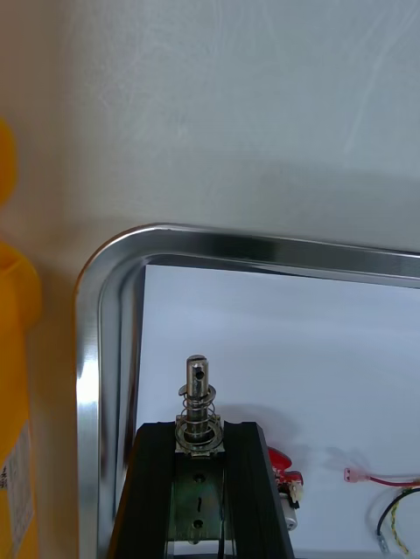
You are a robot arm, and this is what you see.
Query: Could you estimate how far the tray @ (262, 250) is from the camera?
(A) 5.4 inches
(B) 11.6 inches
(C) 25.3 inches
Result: (A)
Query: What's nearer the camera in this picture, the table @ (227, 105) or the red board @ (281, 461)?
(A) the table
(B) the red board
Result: (A)
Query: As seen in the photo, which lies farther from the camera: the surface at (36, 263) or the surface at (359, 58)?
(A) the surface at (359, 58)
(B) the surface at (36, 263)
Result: (B)
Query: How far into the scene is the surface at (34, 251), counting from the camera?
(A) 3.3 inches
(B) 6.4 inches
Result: (B)
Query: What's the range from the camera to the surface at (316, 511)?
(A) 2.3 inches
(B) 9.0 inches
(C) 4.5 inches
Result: (B)
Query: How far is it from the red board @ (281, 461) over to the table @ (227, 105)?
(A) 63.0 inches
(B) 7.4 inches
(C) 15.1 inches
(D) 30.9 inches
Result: (B)
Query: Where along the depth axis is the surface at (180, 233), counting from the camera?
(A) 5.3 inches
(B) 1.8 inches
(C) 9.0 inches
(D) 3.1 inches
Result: (A)
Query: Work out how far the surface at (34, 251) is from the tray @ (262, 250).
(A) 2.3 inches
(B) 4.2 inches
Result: (B)
